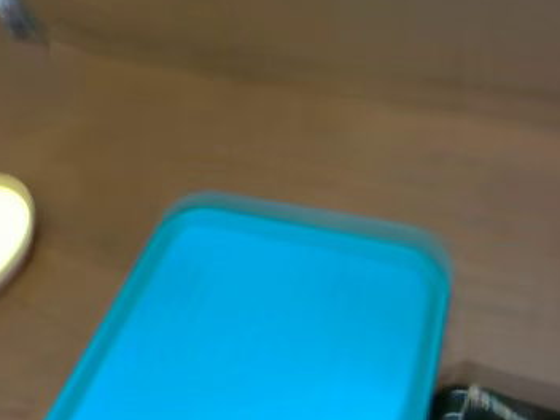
what is distance between point (419,269) and point (347,333)
[inches] Reply in plain English.
Answer:
My estimate is 3.8 inches.
what is distance between point (86,408) and point (293,338)
[inches] Reply in plain English.
Answer:
My estimate is 8.0 inches.
what is distance between point (241,279) and point (77,42)
[inches] Reply in plain English.
Answer:
My estimate is 25.3 inches.
Looking at this photo, what's the depth of point (77,42), in inches? Reply in plain English.
Answer:
36.4 inches from the camera.
What is the distance between the camera and point (293,338), in inches? Reply in plain English.
Answer:
Roughly 19.0 inches.
Checking: how far is point (241,279) from my camera right now, in inches? Reply in plain English.
Answer:
Close to 21.0 inches.
In this picture, how far from the camera is point (347,333), in inches? Reply in plain English.
Answer:
18.9 inches.
